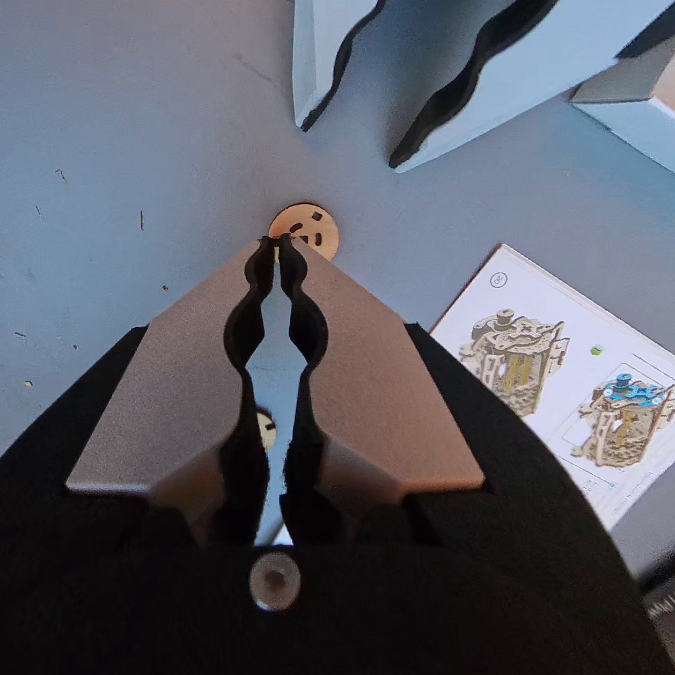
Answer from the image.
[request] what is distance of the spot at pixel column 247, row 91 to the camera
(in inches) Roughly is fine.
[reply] Maybe 5 inches.
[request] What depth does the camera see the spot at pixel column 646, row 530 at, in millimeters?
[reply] Looks like 257 millimeters.
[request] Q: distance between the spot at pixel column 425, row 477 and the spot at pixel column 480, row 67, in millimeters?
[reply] Somewhere around 91 millimeters.
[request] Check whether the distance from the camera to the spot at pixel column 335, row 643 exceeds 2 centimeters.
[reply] Yes.
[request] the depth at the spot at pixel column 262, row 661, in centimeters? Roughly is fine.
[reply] 5 centimeters, roughly.
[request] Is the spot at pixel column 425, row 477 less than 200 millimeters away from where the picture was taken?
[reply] Yes.
